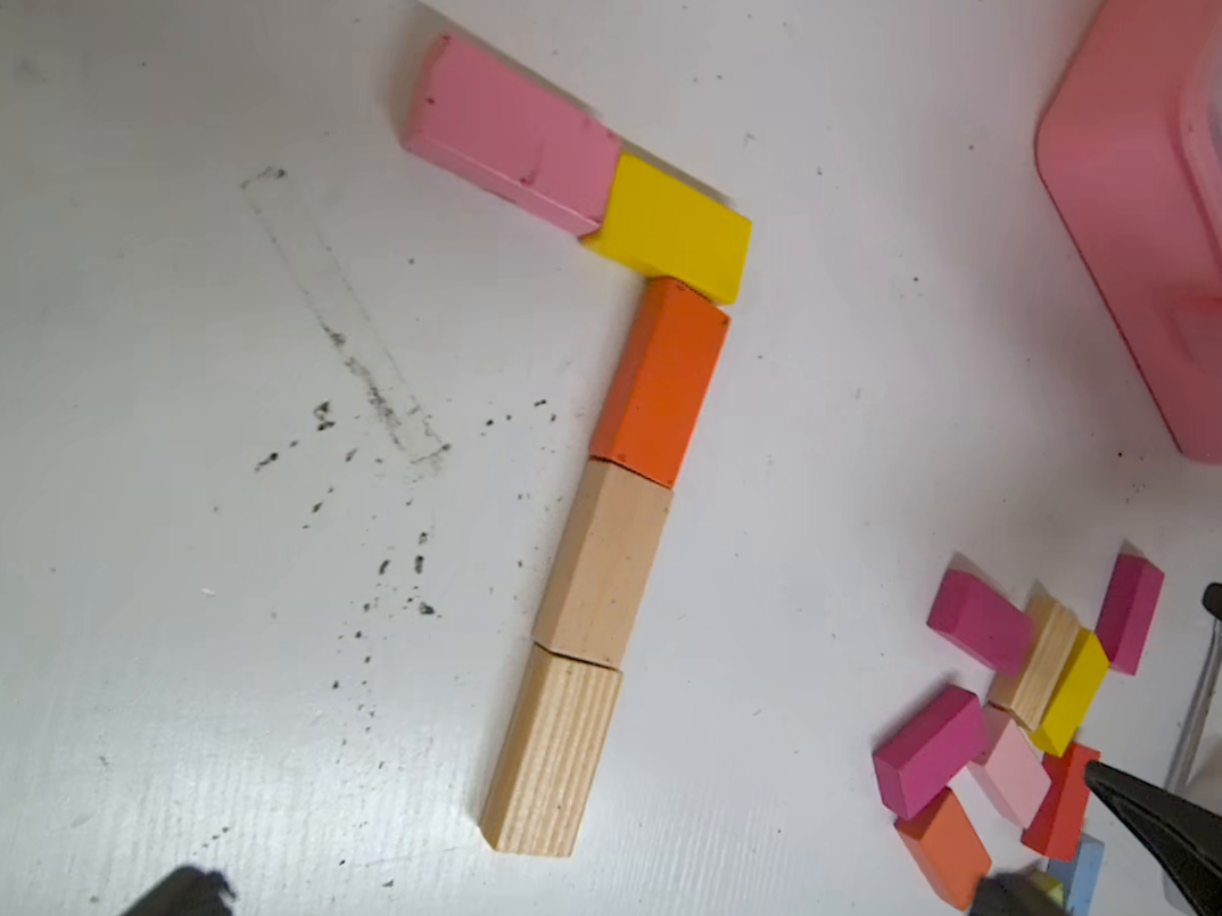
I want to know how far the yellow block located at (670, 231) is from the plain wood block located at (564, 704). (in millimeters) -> I get 147 mm.
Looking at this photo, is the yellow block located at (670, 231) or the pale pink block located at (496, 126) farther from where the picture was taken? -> The yellow block, it's more distant.
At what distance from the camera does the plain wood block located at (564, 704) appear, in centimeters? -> About 24.5 cm from the camera.
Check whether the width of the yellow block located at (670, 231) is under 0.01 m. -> nope
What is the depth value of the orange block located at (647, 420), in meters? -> Estimated at 0.250 m.
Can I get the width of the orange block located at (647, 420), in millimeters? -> Maybe 31 mm.
